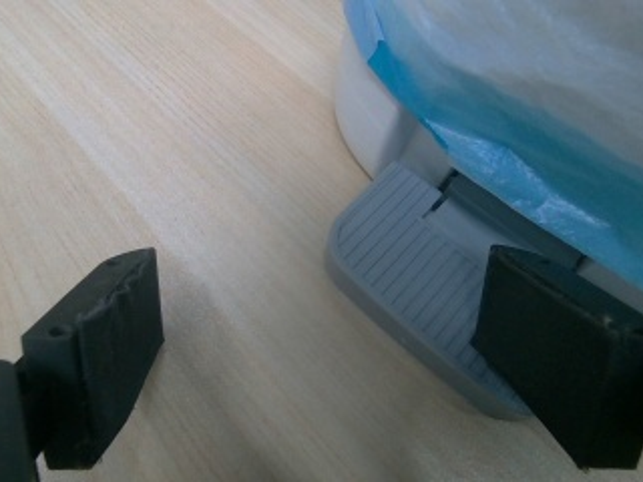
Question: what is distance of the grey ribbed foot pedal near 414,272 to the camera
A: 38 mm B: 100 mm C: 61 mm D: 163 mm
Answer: B

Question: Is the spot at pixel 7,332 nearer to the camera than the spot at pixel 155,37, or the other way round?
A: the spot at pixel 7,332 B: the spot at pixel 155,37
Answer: A

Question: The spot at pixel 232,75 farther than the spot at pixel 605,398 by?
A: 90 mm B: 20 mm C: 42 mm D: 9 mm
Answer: A

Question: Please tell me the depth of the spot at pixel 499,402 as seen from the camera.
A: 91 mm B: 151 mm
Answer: A

